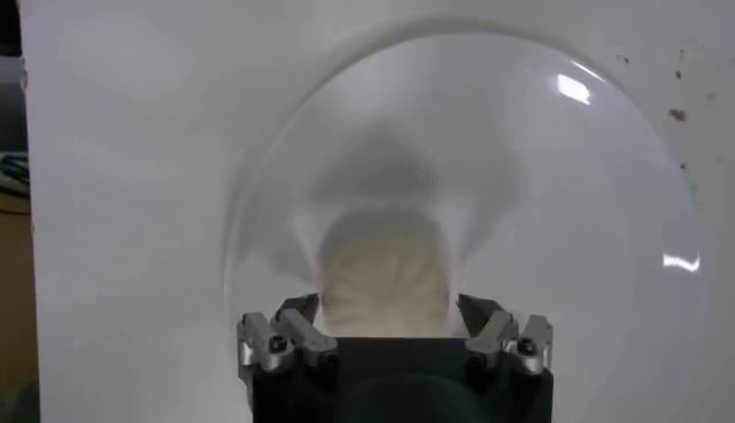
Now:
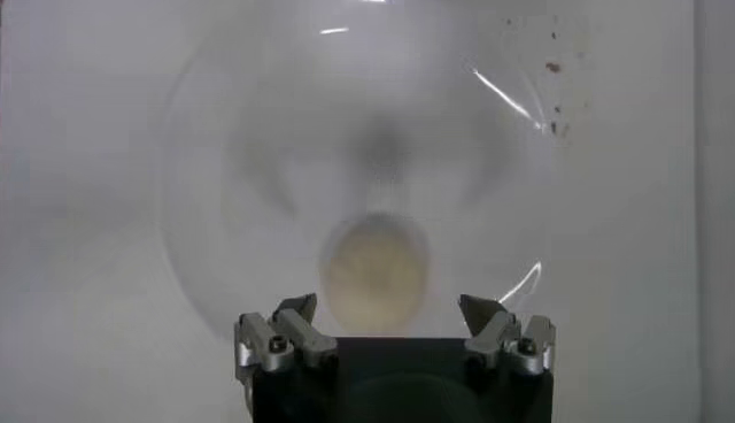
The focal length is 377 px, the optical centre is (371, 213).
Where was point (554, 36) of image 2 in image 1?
[678, 75]
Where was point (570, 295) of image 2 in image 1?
[692, 377]
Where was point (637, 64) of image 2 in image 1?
out of view
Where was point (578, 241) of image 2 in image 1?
[702, 315]
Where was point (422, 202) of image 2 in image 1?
[529, 284]
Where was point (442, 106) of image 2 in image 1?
[552, 169]
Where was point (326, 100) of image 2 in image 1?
[420, 171]
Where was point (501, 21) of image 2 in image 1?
[617, 61]
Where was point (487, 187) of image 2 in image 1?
[601, 261]
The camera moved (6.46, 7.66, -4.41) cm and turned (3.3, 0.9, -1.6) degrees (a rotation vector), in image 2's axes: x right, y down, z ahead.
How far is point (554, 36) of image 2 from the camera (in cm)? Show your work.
Match in image 1: (678, 75)
Lens distortion: small
With the camera's turn undone = (678, 75) rotated by (-3.3, -0.9, 1.6) degrees = (666, 109)
Parallax in x = 666 − 554 = 112 px
Pixels from centre = 666 − 371 = 295 px
Depth = (focal length × move right − pixels from centre × move ahead) / parallax = (377 × 6.46 − 295 × (-4.41)) / 112 = (2435.42 − (-1300.95)) / 112 = 3736.37 / 112 = 33.4 cm
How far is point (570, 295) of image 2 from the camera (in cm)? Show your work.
Match in image 1: (692, 377)
Lens distortion: small
With the camera's turn undone = (692, 377) rotated by (-3.3, -0.9, 1.6) degrees = (686, 410)
Parallax in x = 686 − 570 = 116 px
Pixels from centre = 686 − 371 = 315 px
Depth = (focal length × move right − pixels from centre × move ahead) / parallax = (377 × 6.46 − 315 × (-4.41)) / 116 = (2435.42 − (-1389.15)) / 116 = 3824.57 / 116 = 33.0 cm
